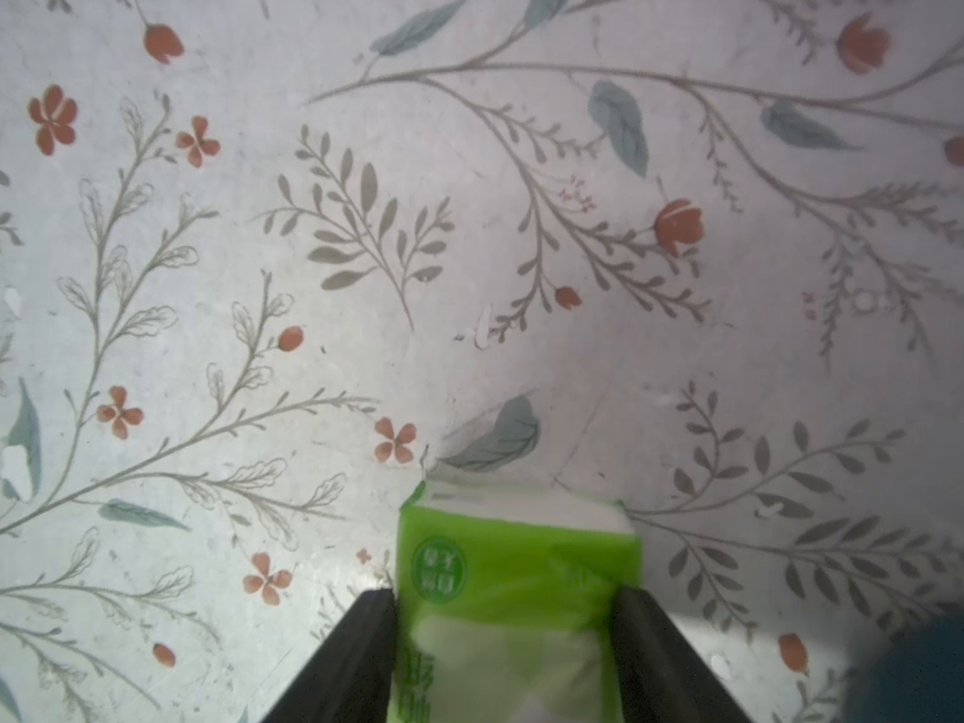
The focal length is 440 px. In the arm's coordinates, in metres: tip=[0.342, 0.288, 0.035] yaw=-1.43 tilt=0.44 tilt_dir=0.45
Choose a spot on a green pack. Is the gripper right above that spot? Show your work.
Green pack: at (506, 676)
Where the gripper would land: (505, 618)
Offset right in the image ≈ 0.001 m
Offset up in the image ≈ -0.009 m
Image right, in the arm's axes = (cos(yaw), sin(yaw)) = (cos(-1.43), sin(-1.43)) = (0.140, -0.990)
Image up, in the arm's axes = (-sin(yaw), cos(yaw)) = (0.990, 0.140)
Move = offset right · image right + offset up · image up = 0.001 · (0.140, -0.990) + (-0.009) · (0.990, 0.140) = (-0.009, -0.002) m
Target = tip + move = (0.342, 0.288) + (-0.009, -0.002) = (0.333, 0.286) m
Length of the move = √((-0.009)² + (-0.002)²) = 0.009 m
Lined up (within 0.02 m)? 0.009 < 0.02, so yes
